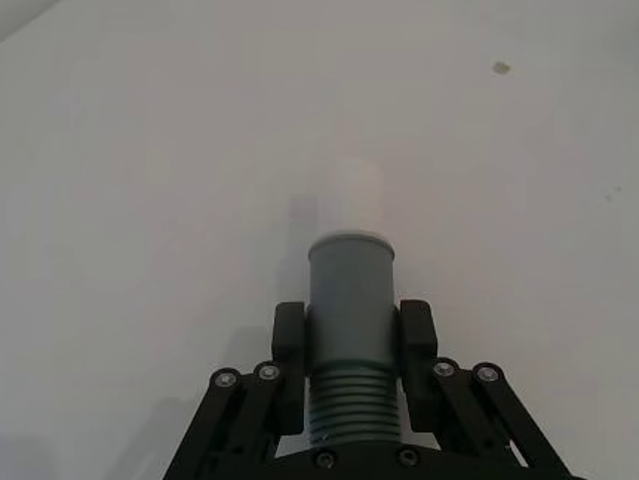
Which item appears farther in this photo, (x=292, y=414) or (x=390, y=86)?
(x=390, y=86)

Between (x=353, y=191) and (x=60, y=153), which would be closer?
(x=353, y=191)

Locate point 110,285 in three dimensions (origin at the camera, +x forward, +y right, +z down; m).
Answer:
(0.202, -0.072, 0.016)

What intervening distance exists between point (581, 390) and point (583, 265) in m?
0.041

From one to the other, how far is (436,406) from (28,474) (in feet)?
0.401

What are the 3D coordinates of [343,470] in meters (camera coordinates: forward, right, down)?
(0.107, 0.004, 0.043)

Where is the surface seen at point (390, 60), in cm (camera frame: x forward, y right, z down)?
(24.0, 2.9, -7.4)

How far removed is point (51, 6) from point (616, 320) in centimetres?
29.3

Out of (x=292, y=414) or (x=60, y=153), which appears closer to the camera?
(x=292, y=414)

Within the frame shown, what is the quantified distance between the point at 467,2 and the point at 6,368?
0.746 feet

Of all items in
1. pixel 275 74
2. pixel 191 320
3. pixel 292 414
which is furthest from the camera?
pixel 275 74

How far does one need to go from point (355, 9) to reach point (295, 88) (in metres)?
0.051

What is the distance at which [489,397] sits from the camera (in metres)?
0.137

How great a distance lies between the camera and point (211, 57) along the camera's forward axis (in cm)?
25.6

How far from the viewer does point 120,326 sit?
0.194m

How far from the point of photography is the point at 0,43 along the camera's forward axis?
0.277 meters

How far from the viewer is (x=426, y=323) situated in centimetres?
15.5

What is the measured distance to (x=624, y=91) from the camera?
21.4 centimetres

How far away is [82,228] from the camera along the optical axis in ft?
0.710

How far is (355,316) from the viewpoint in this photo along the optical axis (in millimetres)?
158

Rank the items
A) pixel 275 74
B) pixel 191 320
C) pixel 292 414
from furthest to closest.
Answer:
pixel 275 74 → pixel 191 320 → pixel 292 414

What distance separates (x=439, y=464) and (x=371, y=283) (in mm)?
64

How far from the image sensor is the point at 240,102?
0.784 ft
